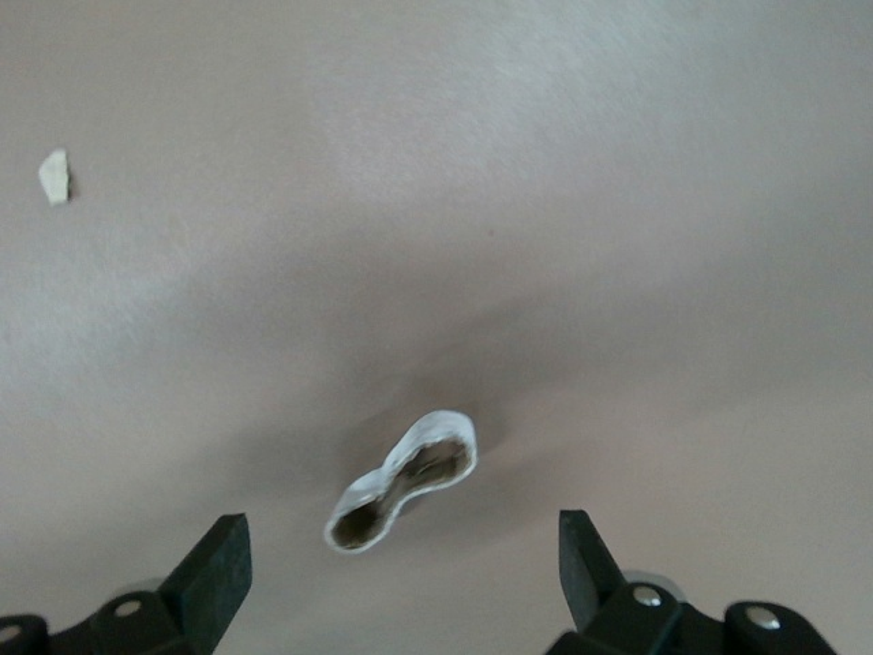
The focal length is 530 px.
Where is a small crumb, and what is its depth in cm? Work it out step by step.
Position in the image: (55, 175)
Opposite edges: (52, 151), (58, 204)
Size in pixels = sqrt((58 - 52)**2 + (204 - 151)**2) = 53 px
True size ~ 1.8 cm
Distance = focal length * true size / size in pixels = 530 * 1.8 / 53 = 18.0 cm
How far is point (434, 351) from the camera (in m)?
0.202
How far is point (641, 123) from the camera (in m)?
0.177
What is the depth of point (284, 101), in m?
0.180
